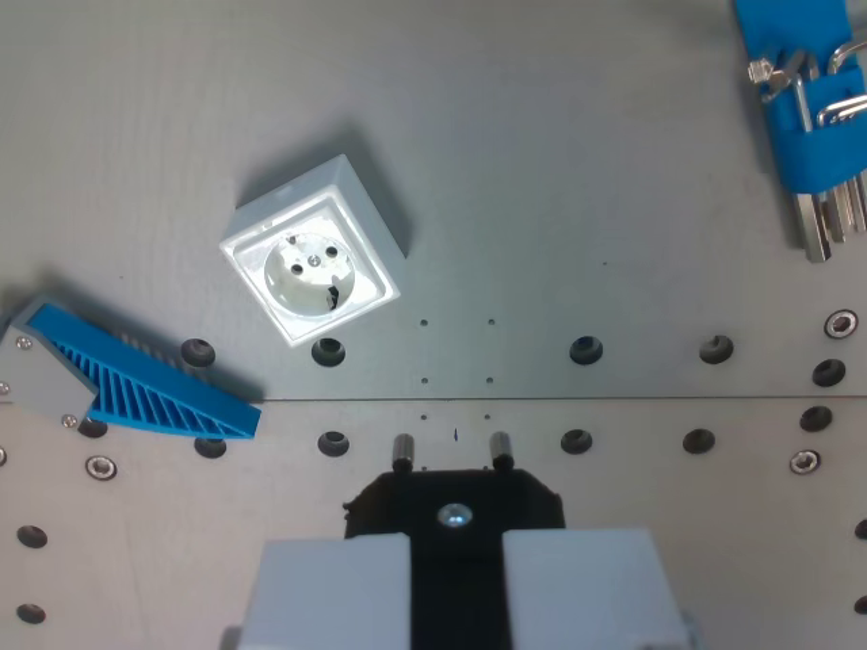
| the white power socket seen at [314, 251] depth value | 38.2 centimeters |
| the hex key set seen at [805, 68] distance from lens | 36.7 centimeters |
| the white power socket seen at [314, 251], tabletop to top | 5.0 centimeters |
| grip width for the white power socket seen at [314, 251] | 7.0 centimeters |
